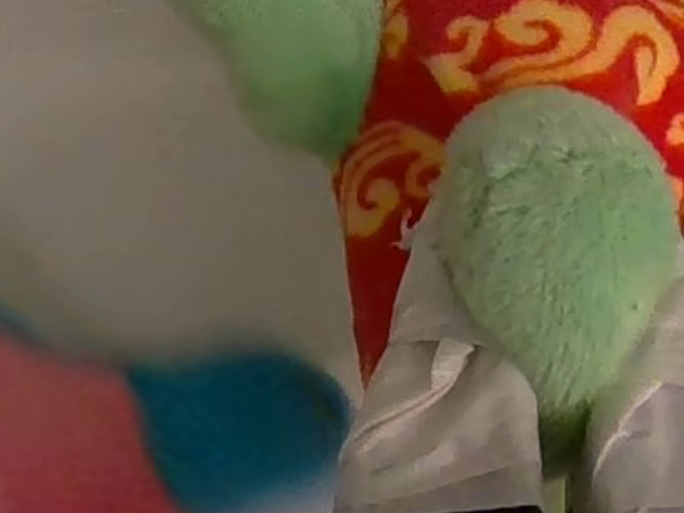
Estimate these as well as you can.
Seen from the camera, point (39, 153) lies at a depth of 30.0 cm.
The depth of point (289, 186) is 29.4 cm.
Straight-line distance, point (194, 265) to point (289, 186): 3.7 cm.
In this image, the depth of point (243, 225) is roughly 28.8 cm.
